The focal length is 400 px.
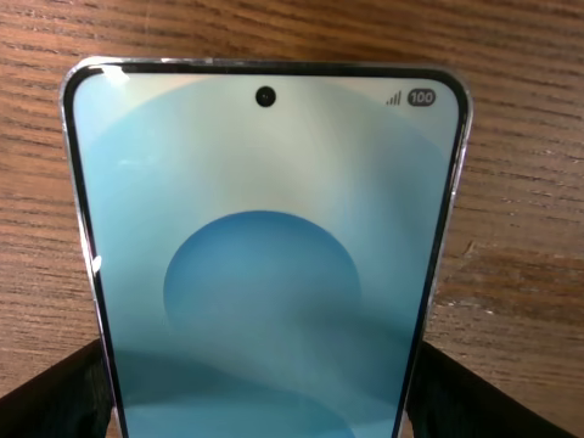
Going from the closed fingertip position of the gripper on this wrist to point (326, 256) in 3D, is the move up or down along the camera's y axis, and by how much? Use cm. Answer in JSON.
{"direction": "up", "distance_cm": 2.7}

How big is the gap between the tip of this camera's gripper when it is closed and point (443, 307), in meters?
0.045

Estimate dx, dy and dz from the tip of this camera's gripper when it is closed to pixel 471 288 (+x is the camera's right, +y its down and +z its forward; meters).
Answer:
(0.049, -0.017, 0.001)

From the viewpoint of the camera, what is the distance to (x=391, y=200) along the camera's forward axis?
0.239ft

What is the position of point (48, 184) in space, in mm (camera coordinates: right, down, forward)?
(-50, -7, 78)

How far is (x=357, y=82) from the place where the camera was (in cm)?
6.6

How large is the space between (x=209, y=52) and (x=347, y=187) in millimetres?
35

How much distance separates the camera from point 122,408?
8.7 centimetres

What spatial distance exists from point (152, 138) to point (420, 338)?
0.067 meters

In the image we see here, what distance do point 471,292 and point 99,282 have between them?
8.3cm

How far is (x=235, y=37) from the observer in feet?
0.231

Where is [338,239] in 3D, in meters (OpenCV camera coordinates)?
(0.009, 0.004, 0.075)

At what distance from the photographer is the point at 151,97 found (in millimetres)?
64

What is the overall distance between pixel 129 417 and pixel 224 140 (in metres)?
0.068

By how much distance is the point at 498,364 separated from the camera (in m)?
0.105

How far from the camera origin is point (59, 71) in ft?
0.229

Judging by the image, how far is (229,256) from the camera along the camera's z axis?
0.244 feet

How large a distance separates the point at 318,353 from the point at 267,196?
0.036 meters

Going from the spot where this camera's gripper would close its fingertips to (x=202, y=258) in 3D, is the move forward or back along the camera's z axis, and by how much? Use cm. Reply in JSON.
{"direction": "back", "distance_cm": 2.1}

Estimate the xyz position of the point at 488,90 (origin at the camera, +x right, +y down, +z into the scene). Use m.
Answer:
(0.038, -0.025, 0.078)

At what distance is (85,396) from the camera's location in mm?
77
